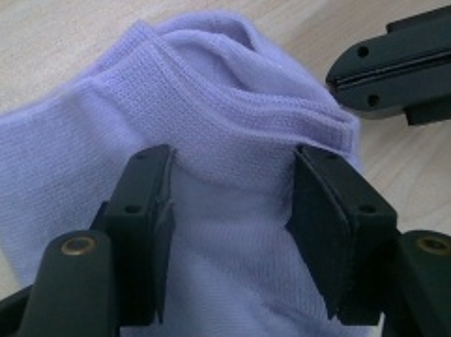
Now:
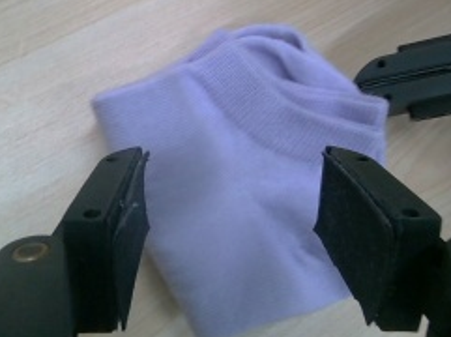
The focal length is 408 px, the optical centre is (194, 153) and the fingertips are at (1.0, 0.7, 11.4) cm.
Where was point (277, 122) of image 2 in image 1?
[219, 149]
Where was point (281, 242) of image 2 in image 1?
[237, 300]
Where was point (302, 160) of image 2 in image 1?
[256, 194]
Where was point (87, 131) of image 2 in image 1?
out of view
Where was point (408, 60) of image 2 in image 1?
[402, 44]
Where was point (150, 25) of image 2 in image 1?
[50, 24]
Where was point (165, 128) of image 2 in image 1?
[64, 172]
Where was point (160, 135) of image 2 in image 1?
[56, 183]
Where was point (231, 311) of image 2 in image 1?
out of view
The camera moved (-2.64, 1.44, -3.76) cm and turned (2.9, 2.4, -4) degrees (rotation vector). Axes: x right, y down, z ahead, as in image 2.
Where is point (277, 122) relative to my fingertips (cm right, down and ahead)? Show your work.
Match in image 1: (219, 149)
Lens distortion: small
Without the rotation = (219, 149) rotated by (-2.9, -2.4, 4) degrees = (201, 171)
Parallax in x = 201 - 277 = -76 px
Pixels from centre = 201 - 194 = 7 px
Depth = (focal length * move right - pixels from centre * move ahead) / parallax = (408 * (-2.64) - 7 * (-3.76)) / (-76) = (-1077.12 - (-26.32)) / (-76) = -1050.8 / (-76) = 13.8 cm
Right of the camera = (x - centre x) * depth / focal length = (277 - 194) * 13.8 / 408 = 2.8 cm
Down from the camera = (y - centre y) * depth / focal length = (122 - 153) * 13.8 / 408 = -1.0 cm
Offset = (right, down, depth) - fingertips = (2.8, -1.0, 13.8) - (1.0, 0.7, 11.4) = (1.8, -1.7, 2.4) cm
Is that point where the fingertips would close? no
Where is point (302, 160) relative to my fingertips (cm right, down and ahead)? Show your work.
Match in image 1: (256, 194)
Lens distortion: small
Without the rotation = (256, 194) rotated by (-2.9, -2.4, 4) degrees = (235, 218)
Parallax in x = 235 - 302 = -67 px
Pixels from centre = 235 - 194 = 41 px
Depth = (focal length * move right - pixels from centre * move ahead) / parallax = (408 * (-2.64) - 41 * (-3.76)) / (-67) = (-1077.12 - (-154.16)) / (-67) = -922.96 / (-67) = 13.8 cm
Right of the camera = (x - centre x) * depth / focal length = (302 - 194) * 13.8 / 408 = 3.7 cm
Down from the camera = (y - centre y) * depth / focal length = (160 - 153) * 13.8 / 408 = 0.2 cm
Offset = (right, down, depth) - fingertips = (3.7, 0.2, 13.8) - (1.0, 0.7, 11.4) = (2.7, -0.5, 2.4) cm
Is that point where the fingertips would close? no
